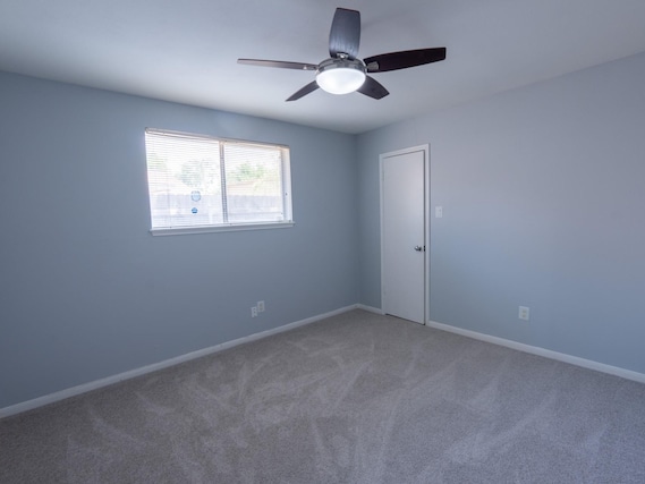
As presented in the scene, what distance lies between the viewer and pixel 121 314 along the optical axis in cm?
283

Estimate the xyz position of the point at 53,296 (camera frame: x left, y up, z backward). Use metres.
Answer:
(2.03, -0.41, -2.53)

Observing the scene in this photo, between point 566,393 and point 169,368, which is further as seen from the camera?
point 169,368

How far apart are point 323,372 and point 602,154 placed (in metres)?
2.85

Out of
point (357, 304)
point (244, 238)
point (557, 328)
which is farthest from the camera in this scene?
point (357, 304)

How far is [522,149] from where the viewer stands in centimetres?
300

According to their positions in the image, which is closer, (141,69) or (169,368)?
(141,69)

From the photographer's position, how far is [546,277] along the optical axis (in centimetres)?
293

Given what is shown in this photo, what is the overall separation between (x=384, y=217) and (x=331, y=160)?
101 centimetres

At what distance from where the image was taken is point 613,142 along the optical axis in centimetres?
250

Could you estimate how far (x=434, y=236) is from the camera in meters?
3.76

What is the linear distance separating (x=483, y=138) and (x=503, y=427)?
2535mm

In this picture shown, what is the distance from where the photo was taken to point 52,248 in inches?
99.3

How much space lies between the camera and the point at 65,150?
2.54 meters

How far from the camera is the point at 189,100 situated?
3.01 meters

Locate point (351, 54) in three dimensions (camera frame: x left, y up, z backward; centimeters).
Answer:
(-15, 97, -171)

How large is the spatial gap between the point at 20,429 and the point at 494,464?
2.98 meters

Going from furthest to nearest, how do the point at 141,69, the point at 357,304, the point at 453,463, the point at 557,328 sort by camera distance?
1. the point at 357,304
2. the point at 557,328
3. the point at 141,69
4. the point at 453,463

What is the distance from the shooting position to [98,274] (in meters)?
2.71

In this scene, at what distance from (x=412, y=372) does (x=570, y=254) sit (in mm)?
1674

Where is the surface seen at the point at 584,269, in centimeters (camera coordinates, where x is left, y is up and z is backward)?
(-217, -23, -271)

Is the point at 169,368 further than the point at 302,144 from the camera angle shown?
No

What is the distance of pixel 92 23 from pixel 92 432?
2.46 meters
